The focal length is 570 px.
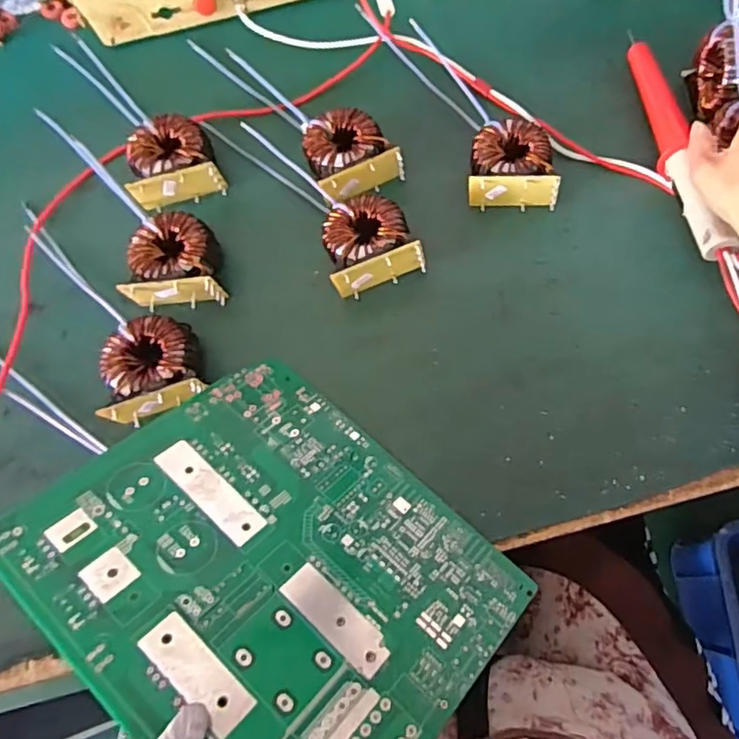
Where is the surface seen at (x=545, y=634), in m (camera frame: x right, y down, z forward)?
(0.174, 0.260, 0.540)

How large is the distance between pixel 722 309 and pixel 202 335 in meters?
0.429

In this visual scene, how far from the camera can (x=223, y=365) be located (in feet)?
1.627

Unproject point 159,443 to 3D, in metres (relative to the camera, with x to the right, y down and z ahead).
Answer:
(-0.145, 0.053, 0.431)

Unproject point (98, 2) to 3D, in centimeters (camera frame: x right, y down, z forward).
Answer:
(-25.6, -35.5, 59.7)

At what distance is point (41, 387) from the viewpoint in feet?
1.677

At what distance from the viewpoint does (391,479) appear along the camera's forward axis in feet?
1.424

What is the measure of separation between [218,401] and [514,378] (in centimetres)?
23.2

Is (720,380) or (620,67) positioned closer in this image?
(720,380)

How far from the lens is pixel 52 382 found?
518 millimetres

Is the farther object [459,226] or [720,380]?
[459,226]

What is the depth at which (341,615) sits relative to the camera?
37.2cm

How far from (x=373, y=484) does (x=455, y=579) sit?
0.090 metres

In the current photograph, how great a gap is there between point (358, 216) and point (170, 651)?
0.338 m

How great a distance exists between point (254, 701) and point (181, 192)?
426 millimetres

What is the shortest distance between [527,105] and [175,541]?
48.0 centimetres

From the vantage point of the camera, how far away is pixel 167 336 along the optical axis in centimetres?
47.6

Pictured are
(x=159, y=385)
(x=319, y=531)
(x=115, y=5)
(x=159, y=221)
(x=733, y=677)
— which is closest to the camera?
(x=319, y=531)

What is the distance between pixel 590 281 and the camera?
0.463 m

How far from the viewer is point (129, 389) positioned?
0.465 m

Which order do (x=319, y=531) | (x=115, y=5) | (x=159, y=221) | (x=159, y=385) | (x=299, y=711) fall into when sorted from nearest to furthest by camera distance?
(x=299, y=711) → (x=319, y=531) → (x=159, y=385) → (x=159, y=221) → (x=115, y=5)

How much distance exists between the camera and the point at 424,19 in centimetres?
58.9
